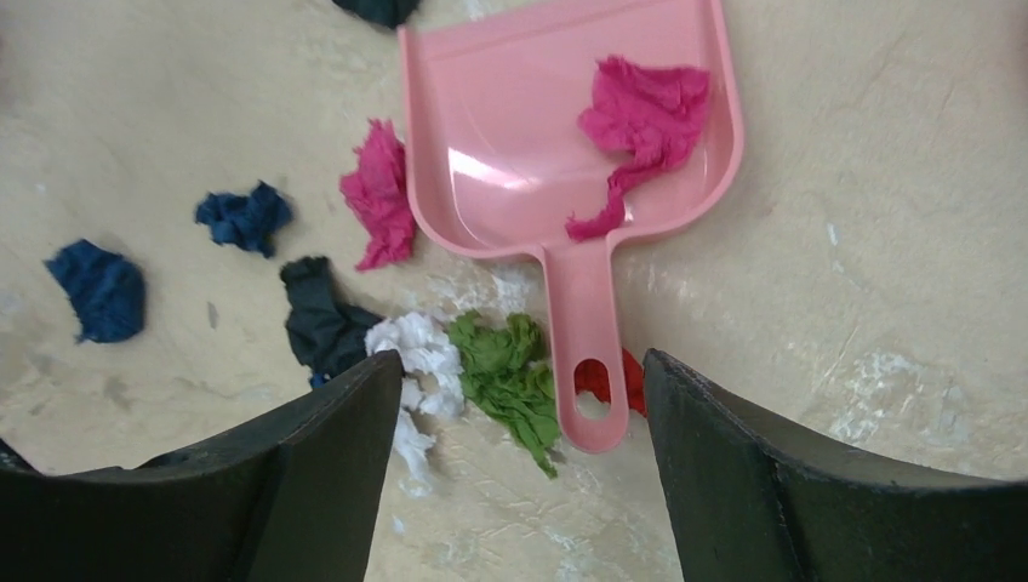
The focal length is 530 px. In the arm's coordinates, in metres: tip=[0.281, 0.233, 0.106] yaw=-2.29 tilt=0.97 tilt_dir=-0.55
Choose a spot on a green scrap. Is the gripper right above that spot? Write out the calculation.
Green scrap: pixel (503, 365)
Spot straight below the gripper: (550, 386)
Gap right in the picture ≈ -0.026 m
Gap up in the picture ≈ 0.008 m
Picture right, in the arm's axes = (cos(yaw), sin(yaw)) = (cos(-2.29), sin(-2.29)) = (-0.659, -0.752)
Picture up, in the arm's axes = (-sin(yaw), cos(yaw)) = (0.752, -0.659)
Move = gap right · picture right + gap up · picture up = -0.026 · (-0.659, -0.752) + 0.008 · (0.752, -0.659) = (0.023, 0.014) m
New position = tip + move = (0.281, 0.233) + (0.023, 0.014) = (0.304, 0.247) m
Length of the move = √(0.023² + 0.014²) = 0.027 m
Lined up (within 0.02 m)? 0.027 ≥ 0.02, so no
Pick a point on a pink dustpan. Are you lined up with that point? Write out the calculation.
Pink dustpan: pixel (509, 135)
Spot straight below the gripper: (550, 386)
Gap right in the picture ≈ -0.024 m
Gap up in the picture ≈ 0.116 m
Picture right, in the arm's axes = (cos(yaw), sin(yaw)) = (cos(-2.29), sin(-2.29)) = (-0.659, -0.752)
Picture up, in the arm's axes = (-sin(yaw), cos(yaw)) = (0.752, -0.659)
Move = gap right · picture right + gap up · picture up = -0.024 · (-0.659, -0.752) + 0.116 · (0.752, -0.659) = (0.103, -0.058) m
New position = tip + move = (0.281, 0.233) + (0.103, -0.058) = (0.384, 0.175) m
Length of the move = √(0.103² + (-0.058)²) = 0.118 m
Lined up (within 0.02 m)? 0.118 ≥ 0.02, so no
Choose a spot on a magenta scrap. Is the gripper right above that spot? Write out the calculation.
Magenta scrap: pixel (643, 115)
Spot straight below the gripper: (550, 386)
Gap right in the picture ≈ 0.037 m
Gap up in the picture ≈ 0.114 m
Picture right, in the arm's axes = (cos(yaw), sin(yaw)) = (cos(-2.29), sin(-2.29)) = (-0.659, -0.752)
Picture up, in the arm's axes = (-sin(yaw), cos(yaw)) = (0.752, -0.659)
Move = gap right · picture right + gap up · picture up = 0.037 · (-0.659, -0.752) + 0.114 · (0.752, -0.659) = (0.061, -0.103) m
New position = tip + move = (0.281, 0.233) + (0.061, -0.103) = (0.342, 0.130) m
Length of the move = √(0.061² + (-0.103)²) = 0.120 m
Lined up (within 0.02 m)? 0.120 ≥ 0.02, so no
